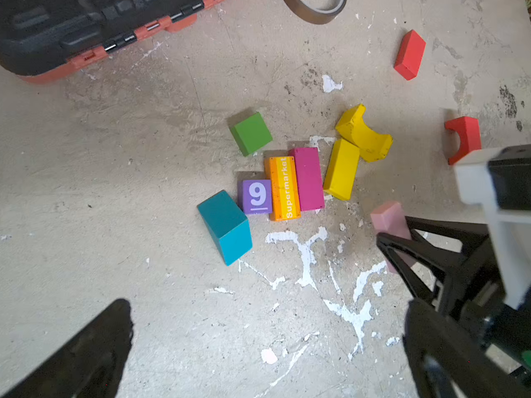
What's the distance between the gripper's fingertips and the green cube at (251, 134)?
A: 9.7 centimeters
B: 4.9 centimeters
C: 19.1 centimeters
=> C
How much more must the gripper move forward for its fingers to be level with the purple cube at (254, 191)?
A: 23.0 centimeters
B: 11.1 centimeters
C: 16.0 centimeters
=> C
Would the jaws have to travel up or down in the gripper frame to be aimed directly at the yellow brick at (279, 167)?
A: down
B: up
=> A
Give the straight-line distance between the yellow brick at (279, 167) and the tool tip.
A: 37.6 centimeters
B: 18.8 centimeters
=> B
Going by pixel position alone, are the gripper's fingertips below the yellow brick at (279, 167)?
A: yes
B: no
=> A
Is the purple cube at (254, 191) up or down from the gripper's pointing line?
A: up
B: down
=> B
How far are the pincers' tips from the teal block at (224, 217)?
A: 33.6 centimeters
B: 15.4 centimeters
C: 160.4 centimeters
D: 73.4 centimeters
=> B
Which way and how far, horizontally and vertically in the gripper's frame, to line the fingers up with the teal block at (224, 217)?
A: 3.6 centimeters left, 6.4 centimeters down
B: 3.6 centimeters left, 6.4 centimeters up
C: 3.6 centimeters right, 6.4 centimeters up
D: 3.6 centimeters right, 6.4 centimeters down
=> A
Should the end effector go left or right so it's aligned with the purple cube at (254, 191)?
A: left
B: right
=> A
